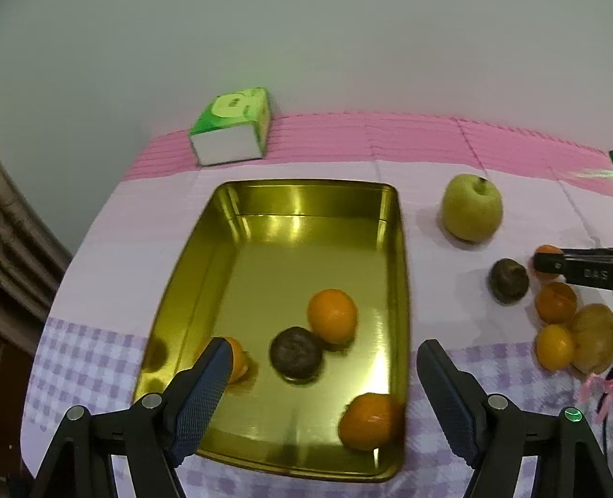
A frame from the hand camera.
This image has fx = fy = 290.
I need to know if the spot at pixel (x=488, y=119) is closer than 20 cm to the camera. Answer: no
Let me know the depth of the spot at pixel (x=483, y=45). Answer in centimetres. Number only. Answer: 31
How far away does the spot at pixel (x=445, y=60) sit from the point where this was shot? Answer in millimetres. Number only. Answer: 348
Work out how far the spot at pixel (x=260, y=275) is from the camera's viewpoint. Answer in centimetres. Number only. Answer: 26
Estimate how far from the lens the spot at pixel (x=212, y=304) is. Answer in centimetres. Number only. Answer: 25
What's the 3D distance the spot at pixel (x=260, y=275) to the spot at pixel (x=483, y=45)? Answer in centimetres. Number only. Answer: 47
